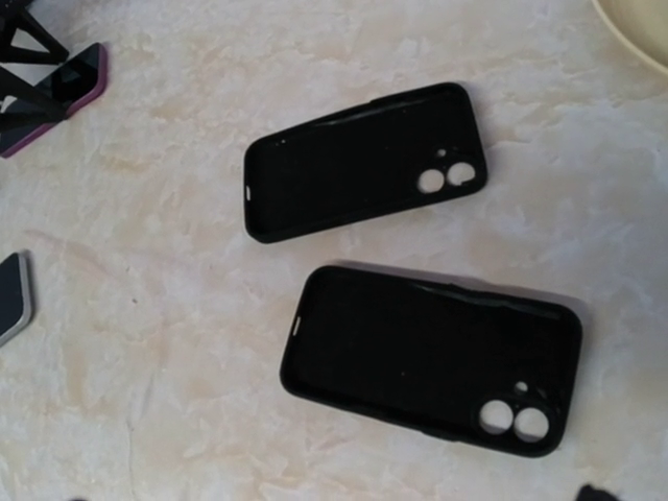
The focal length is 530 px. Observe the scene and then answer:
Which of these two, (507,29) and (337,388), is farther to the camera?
(507,29)

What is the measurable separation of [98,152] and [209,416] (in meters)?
0.26

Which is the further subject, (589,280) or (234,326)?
(234,326)

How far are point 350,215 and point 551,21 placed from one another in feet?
0.60

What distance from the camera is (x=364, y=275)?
297 millimetres

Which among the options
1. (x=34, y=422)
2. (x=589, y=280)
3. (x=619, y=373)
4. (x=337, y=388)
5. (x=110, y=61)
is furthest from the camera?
(x=110, y=61)

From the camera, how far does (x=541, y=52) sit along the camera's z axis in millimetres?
308

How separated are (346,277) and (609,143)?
167 mm

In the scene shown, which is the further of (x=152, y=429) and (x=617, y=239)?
(x=152, y=429)

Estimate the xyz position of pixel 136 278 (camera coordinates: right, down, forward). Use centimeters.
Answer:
(-13.7, 1.9, 36.7)

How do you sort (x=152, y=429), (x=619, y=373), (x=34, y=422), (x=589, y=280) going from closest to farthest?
1. (x=619, y=373)
2. (x=589, y=280)
3. (x=152, y=429)
4. (x=34, y=422)

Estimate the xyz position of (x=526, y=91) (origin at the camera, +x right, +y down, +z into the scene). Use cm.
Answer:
(11.9, -9.6, 30.3)

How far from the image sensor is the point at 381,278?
293 millimetres

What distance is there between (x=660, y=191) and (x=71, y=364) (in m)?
0.40

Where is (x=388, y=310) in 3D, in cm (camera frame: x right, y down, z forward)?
(3.2, 3.2, 28.6)

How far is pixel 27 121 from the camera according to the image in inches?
17.33

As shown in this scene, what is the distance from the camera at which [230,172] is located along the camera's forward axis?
36.7 centimetres

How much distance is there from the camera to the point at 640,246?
251mm

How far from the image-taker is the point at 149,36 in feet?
1.52

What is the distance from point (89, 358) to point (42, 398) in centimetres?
5.6

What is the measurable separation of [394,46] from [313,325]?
19.7 centimetres

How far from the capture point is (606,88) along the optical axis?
28.5cm

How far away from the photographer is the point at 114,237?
0.39m
